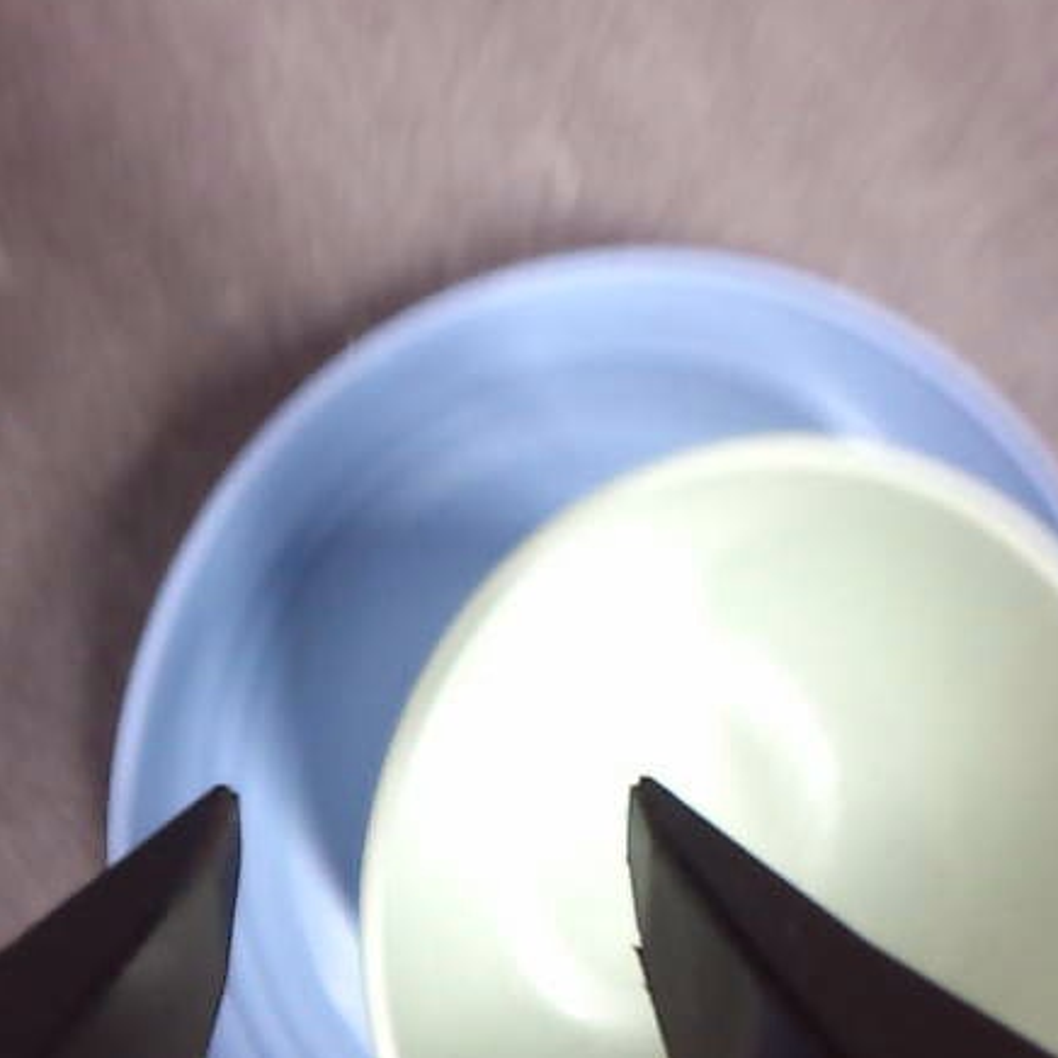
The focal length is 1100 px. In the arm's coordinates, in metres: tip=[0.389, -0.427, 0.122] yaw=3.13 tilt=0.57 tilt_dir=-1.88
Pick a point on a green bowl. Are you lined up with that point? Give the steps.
Green bowl: at (787, 765)
Going straight down, the gripper lands at: (399, 803)
Gap right in the picture ~ 0.086 m
Gap up in the picture ~ 0.004 m
Picture right, in the arm's axes = (cos(yaw), sin(yaw)) = (cos(3.13), sin(3.13)) = (-1.000, 0.012)
Picture up, in the arm's axes = (-sin(yaw), cos(yaw)) = (-0.012, -1.000)
Move = gap right * picture right + gap up * picture up = 0.086 * (-1.000, 0.012) + 0.004 * (-0.012, -1.000) = (-0.086, -0.003) m
Goal = tip + move = (0.389, -0.427) + (-0.086, -0.003) = (0.303, -0.430) m
Length of the move = sqrt((-0.086)**2 + (-0.003)**2) = 0.086 m
Lined up (within 0.02 m)? 0.086 >= 0.02, so no
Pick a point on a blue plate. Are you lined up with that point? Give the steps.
Blue plate: at (275, 673)
Going straight down, the gripper lands at: (399, 803)
Gap right in the picture ~ -0.016 m
Gap up in the picture ~ 0.021 m
Picture right, in the arm's axes = (cos(yaw), sin(yaw)) = (cos(3.13), sin(3.13)) = (-1.000, 0.012)
Picture up, in the arm's axes = (-sin(yaw), cos(yaw)) = (-0.012, -1.000)
Move = gap right * picture right + gap up * picture up = -0.016 * (-1.000, 0.012) + 0.021 * (-0.012, -1.000) = (0.016, -0.021) m
Goal = tip + move = (0.389, -0.427) + (0.016, -0.021) = (0.405, -0.448) m
Length of the move = sqrt(0.016**2 + (-0.021)**2) = 0.026 m
Lined up (within 0.02 m)? 0.026 >= 0.02, so no
